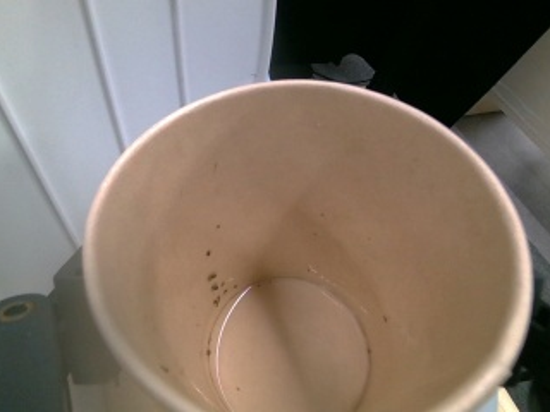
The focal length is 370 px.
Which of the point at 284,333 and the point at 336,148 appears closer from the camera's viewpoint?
the point at 336,148

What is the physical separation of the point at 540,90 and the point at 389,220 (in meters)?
1.621

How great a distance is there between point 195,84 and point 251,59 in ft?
0.111

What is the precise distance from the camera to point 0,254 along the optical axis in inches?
4.59

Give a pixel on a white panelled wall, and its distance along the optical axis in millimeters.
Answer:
[52,103], 112 millimeters

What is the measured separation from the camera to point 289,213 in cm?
14.6

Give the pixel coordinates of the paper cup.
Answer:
(301, 249)

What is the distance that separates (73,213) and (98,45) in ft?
0.204

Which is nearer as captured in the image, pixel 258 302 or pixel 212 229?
pixel 212 229

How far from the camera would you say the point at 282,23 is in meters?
1.386

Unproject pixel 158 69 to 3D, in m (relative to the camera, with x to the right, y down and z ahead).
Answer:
(-0.044, -0.052, 0.139)

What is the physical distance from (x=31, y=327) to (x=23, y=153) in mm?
75

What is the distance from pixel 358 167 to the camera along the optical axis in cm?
10.7

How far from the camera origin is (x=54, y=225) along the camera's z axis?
0.429 feet

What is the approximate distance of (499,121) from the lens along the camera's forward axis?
188.6 cm

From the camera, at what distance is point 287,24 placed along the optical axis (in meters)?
1.404

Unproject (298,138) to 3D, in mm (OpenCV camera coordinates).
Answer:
(6, -19, 107)

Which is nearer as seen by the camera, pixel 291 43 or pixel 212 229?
pixel 212 229

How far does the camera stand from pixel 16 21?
94 millimetres
